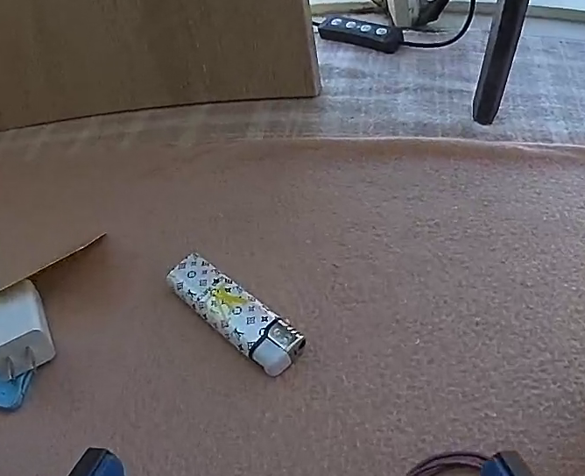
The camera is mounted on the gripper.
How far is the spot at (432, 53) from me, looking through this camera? approx. 37.7 centimeters
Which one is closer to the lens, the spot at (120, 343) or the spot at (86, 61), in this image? the spot at (120, 343)
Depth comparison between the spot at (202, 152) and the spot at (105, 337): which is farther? the spot at (202, 152)
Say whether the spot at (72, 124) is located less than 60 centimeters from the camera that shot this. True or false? true
